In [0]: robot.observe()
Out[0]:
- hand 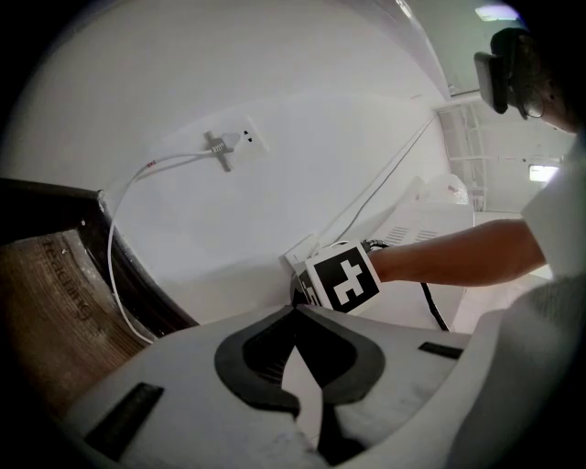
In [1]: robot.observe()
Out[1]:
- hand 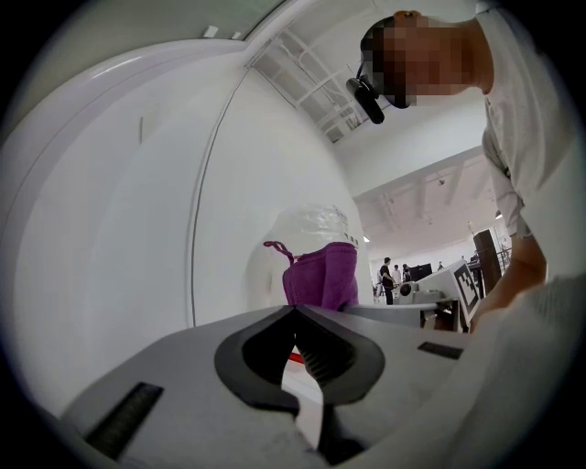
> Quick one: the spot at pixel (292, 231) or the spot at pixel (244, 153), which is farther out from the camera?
the spot at pixel (244, 153)
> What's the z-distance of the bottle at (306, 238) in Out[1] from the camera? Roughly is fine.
394mm
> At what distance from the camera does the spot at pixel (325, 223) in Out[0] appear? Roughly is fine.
338mm
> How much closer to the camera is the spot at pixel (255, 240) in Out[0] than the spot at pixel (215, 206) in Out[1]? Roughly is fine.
151mm
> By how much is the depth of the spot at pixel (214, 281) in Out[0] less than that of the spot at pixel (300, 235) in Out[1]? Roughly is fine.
155mm
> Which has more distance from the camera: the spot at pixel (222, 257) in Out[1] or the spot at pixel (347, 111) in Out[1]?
the spot at pixel (347, 111) in Out[1]
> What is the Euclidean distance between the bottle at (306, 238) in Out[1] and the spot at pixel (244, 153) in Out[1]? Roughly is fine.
504mm
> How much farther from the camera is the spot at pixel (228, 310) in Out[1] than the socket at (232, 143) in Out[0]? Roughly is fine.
164mm
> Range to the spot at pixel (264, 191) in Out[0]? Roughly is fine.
263mm
